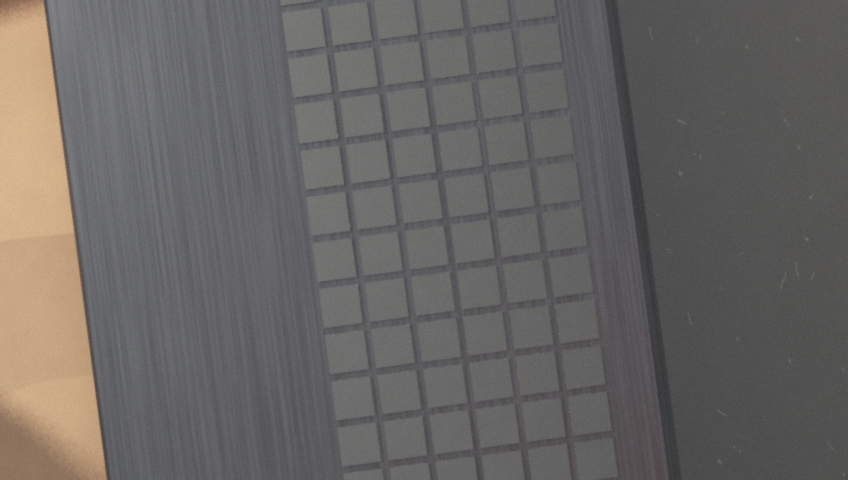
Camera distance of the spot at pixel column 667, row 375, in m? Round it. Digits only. 0.56
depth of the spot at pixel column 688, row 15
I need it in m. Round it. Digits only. 0.52
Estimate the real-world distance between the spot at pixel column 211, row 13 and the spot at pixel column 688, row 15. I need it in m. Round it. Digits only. 0.19
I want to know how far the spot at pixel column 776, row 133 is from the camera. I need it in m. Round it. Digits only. 0.48
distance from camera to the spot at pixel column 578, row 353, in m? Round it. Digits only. 0.57
